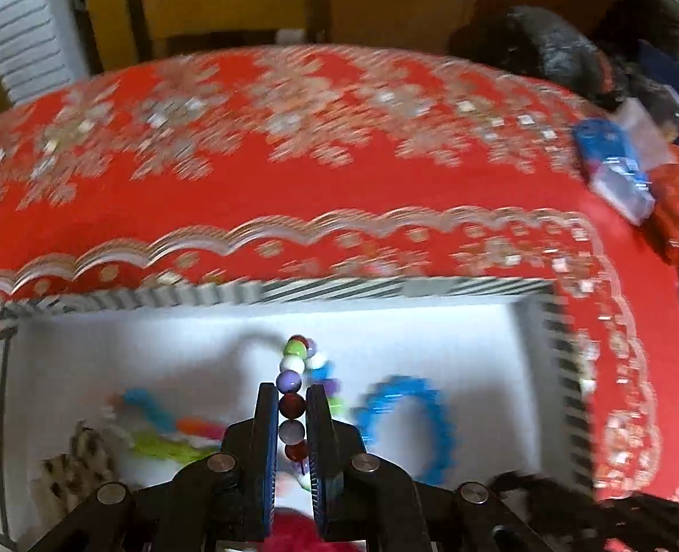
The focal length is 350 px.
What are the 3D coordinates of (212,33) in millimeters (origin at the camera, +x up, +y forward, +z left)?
(545, 611, 251)

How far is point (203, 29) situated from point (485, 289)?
0.74 metres

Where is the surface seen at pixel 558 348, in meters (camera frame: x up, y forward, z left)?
(-0.041, 0.192, -0.142)

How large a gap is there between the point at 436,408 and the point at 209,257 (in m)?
0.15

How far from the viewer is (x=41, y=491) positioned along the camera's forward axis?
0.312 feet

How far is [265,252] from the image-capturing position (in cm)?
20.8

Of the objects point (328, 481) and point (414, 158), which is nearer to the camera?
point (328, 481)

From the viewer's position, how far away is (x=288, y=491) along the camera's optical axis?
146 mm

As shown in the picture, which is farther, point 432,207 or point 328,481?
point 432,207

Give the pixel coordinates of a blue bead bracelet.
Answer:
(414, 413)

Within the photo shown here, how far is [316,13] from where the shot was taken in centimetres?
59.7

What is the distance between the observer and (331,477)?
7.3cm

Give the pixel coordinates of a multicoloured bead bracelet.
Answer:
(292, 390)

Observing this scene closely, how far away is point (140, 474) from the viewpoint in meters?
0.13

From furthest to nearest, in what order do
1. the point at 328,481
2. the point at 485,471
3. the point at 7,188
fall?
the point at 7,188 → the point at 485,471 → the point at 328,481

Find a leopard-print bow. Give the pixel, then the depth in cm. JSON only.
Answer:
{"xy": [74, 464], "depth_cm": 9.6}

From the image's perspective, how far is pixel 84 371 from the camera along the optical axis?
0.15 metres

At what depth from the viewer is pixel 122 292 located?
5.55 inches

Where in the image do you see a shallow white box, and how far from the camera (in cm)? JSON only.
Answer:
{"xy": [547, 338], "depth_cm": 20.0}

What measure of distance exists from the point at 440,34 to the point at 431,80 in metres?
0.50

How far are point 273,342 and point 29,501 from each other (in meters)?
0.17
